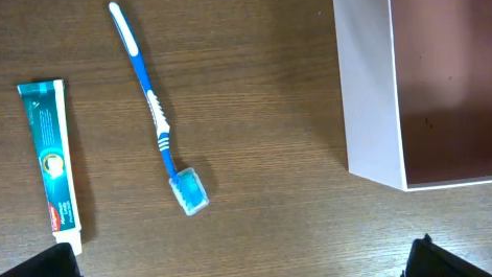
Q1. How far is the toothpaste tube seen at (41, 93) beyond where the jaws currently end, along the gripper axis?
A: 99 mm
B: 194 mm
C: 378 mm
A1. B

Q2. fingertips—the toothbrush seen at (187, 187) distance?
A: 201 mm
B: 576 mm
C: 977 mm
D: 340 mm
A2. A

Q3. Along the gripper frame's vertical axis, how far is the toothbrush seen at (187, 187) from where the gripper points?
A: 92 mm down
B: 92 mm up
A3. A

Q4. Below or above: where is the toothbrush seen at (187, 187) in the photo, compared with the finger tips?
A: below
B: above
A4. B

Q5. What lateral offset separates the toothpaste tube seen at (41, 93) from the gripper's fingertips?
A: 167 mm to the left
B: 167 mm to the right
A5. A

